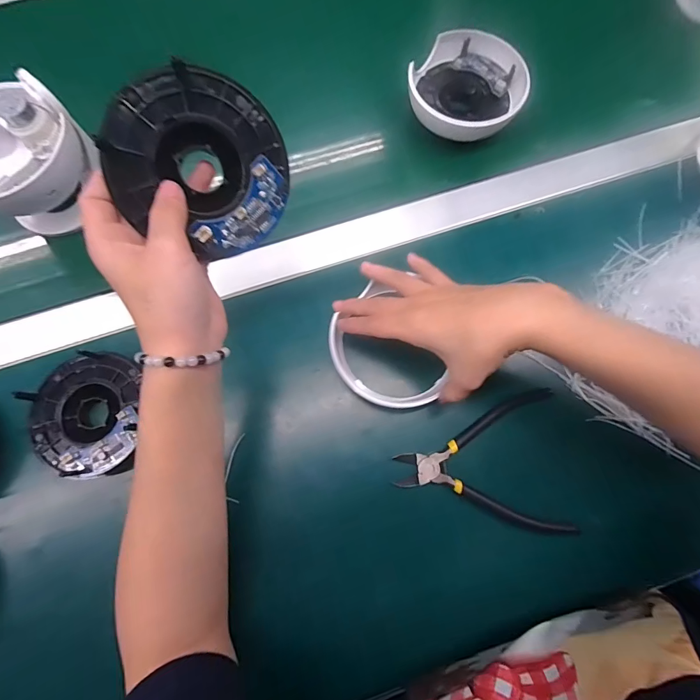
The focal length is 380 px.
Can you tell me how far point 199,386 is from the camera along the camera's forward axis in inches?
9.00

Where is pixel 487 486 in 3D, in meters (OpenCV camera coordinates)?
(0.129, 0.128, 0.355)

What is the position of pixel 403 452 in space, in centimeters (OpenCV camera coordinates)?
(4.6, 8.7, 32.4)

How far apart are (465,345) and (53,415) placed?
1.107 ft

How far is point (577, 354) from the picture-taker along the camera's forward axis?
238 mm

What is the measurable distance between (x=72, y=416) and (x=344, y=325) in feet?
0.792

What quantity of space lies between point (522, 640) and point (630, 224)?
0.378 metres

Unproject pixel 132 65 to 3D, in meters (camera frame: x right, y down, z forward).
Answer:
(-0.342, -0.447, 0.596)

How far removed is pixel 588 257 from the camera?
374mm

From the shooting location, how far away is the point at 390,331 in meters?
0.289

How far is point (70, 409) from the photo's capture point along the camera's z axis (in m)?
0.320

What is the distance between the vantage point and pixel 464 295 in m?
0.266

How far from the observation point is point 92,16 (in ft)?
1.798

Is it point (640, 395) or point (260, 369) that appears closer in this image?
point (640, 395)

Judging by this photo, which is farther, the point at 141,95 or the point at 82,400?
the point at 82,400

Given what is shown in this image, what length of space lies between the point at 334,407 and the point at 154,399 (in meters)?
0.159

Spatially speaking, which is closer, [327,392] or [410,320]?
[410,320]

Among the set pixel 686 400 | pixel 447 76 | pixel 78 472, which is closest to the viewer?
pixel 686 400

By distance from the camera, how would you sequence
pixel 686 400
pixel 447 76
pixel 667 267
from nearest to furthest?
pixel 686 400, pixel 667 267, pixel 447 76

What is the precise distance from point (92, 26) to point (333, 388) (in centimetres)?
65.3

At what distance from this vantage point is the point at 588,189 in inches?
14.95

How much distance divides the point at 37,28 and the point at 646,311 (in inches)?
32.77

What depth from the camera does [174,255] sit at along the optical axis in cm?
19.7
